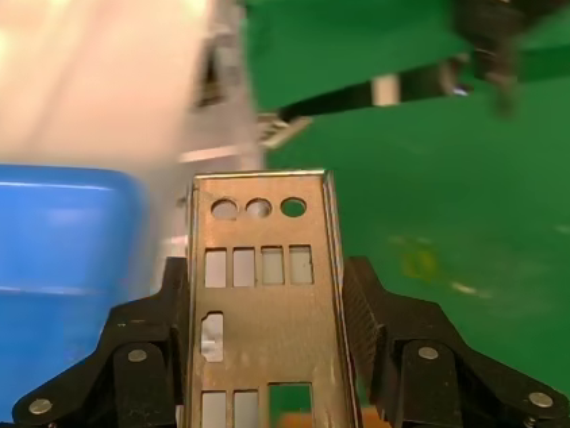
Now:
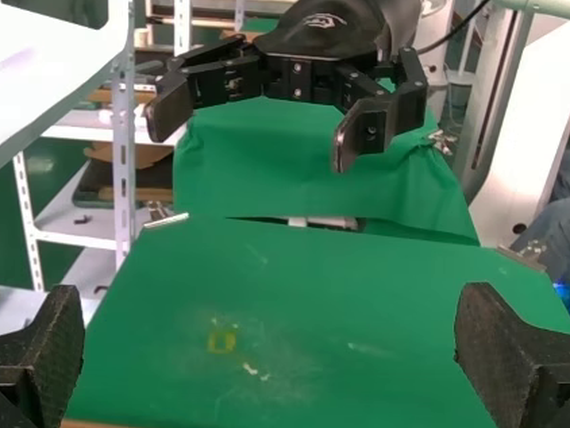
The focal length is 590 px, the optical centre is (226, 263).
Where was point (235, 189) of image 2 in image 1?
[315, 63]
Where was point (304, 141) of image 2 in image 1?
out of view
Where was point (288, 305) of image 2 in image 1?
[471, 199]
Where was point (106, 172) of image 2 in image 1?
hidden
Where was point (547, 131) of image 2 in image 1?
out of view
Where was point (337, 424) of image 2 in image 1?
out of view
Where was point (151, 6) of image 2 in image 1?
out of view
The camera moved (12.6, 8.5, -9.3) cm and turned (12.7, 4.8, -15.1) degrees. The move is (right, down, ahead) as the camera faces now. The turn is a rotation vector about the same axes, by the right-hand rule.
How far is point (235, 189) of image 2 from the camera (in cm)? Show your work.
In image 1: (315, 63)
Lens distortion: small
With the camera's turn undone = (315, 63) rotated by (-12.7, -4.8, 15.1) degrees = (292, 222)
Shift in x = 292 - 235 = 57 px
Pixels from centre = 292 - 226 = 66 px
Depth = (focal length * move right - pixels from centre * move ahead) / shift = (590 * 12.6 - 66 * (-9.3)) / 57 = (7434 - (-613.8)) / 57 = 8047.8 / 57 = 141.2 cm
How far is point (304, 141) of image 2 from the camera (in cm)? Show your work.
In image 1: out of view, so can't triangulate
Depth by eye ~ 134.2 cm
